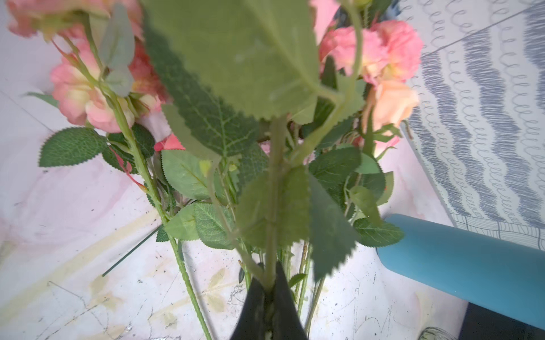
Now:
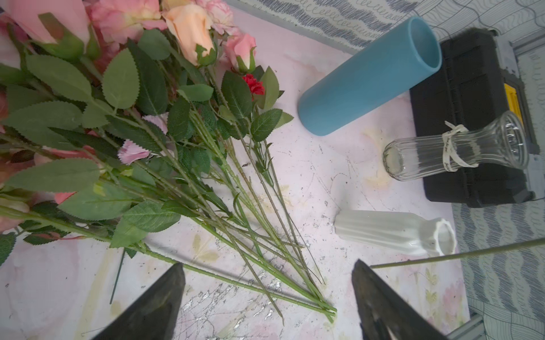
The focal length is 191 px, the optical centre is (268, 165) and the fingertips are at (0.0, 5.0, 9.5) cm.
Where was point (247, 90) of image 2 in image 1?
[382, 187]
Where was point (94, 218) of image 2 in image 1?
[171, 182]
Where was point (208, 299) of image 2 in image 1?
out of view
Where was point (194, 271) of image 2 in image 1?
[193, 306]
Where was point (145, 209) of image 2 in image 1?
[217, 215]
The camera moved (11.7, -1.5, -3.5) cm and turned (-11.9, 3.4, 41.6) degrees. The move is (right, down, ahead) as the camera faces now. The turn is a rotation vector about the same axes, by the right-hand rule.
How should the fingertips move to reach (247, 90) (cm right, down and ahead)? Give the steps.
In image 1: (382, 187)
Lens distortion: small
Without the rotation = (382, 187) rotated by (11.9, -3.4, -41.6) degrees = (344, 72)
Disparity in x = 344 − 247 = 97 px
Pixels from centre = 344 − 268 = 76 px
Depth = (focal length × move right − pixels from centre × move ahead) / disparity = (191 × 11.7 − 76 × (-3.5)) / 97 = (2234.7 − (-266)) / 97 = 2500.7 / 97 = 25.8 cm
Right of the camera ≈ -2.8 cm
Down from the camera ≈ -9.5 cm
Offset = (right, down, depth) − fingertips = (-2.8, -9.5, 25.8) − (0.0, 5.0, 9.5) = (-2.8, -14.5, 16.3) cm
Between the fingers? no
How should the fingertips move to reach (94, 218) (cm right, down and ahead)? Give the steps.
In image 1: (171, 182)
Lens distortion: small
Without the rotation = (171, 182) rotated by (11.9, -3.4, -41.6) degrees = (183, 210)
Disparity in x = 183 − 94 = 89 px
Pixels from centre = 183 − 268 = -85 px
Depth = (focal length × move right − pixels from centre × move ahead) / disparity = (191 × 11.7 − (-85) × (-3.5)) / 89 = (2234.7 − 297.5) / 89 = 1937.2 / 89 = 21.8 cm
Right of the camera ≈ -19.9 cm
Down from the camera ≈ 5.7 cm
Offset = (right, down, depth) − fingertips = (-19.9, 5.7, 21.8) − (0.0, 5.0, 9.5) = (-19.9, 0.7, 12.3) cm
Between the fingers? no
